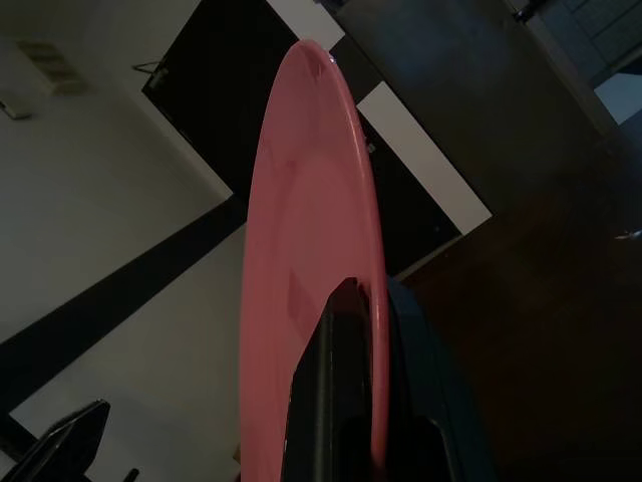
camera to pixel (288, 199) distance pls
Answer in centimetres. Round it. approx. 18 centimetres
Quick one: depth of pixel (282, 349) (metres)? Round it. approx. 0.19 metres
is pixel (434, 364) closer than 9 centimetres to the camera yes
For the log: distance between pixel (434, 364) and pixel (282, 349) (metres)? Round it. approx. 0.12 metres
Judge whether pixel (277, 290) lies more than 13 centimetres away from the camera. yes
